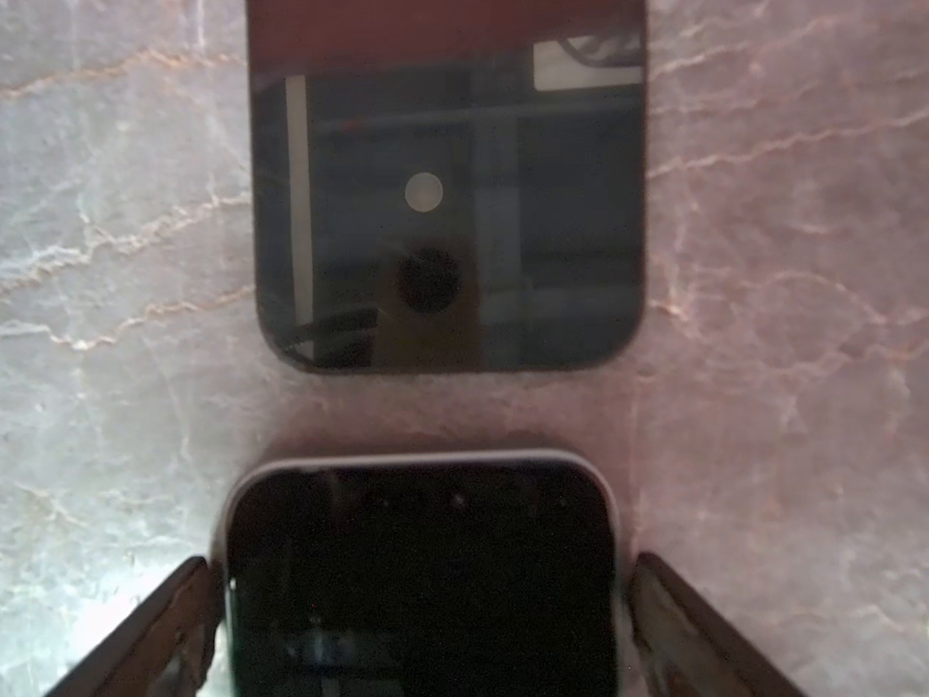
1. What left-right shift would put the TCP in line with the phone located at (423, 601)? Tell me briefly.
0.1 in to the right.
